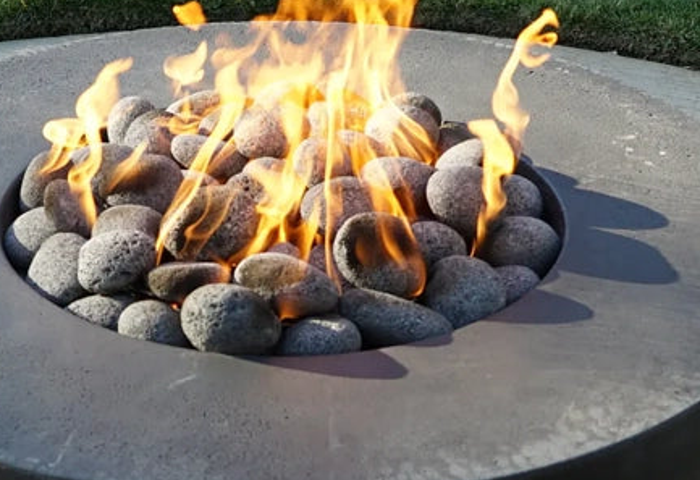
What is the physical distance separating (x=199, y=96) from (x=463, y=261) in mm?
827

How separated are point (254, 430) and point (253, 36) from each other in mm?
1600

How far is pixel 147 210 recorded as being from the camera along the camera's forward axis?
9.67 feet

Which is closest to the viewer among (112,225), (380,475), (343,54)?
(380,475)

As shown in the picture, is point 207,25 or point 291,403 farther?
point 207,25

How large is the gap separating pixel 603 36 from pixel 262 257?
2904mm

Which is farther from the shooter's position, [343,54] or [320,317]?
[343,54]

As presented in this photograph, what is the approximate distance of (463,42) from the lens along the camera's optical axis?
3.90 metres

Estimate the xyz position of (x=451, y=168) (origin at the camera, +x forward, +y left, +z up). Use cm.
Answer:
(305, -19, 13)

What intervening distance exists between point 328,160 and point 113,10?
270 centimetres

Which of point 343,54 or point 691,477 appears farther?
point 343,54

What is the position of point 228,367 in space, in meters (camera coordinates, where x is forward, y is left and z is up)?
(2.59, 0.19, -0.20)

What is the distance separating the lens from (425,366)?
8.51 ft

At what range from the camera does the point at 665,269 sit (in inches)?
113

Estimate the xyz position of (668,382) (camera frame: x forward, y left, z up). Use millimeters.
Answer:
(2555, -490, -219)

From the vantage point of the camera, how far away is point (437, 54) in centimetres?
382

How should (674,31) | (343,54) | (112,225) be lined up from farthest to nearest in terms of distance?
(674,31) → (343,54) → (112,225)

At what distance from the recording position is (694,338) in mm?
2670

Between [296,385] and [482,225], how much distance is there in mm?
599

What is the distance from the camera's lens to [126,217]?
2911 millimetres

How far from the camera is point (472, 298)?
279 cm

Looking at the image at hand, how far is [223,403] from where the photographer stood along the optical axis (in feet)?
8.17

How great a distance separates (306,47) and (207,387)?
1383 millimetres
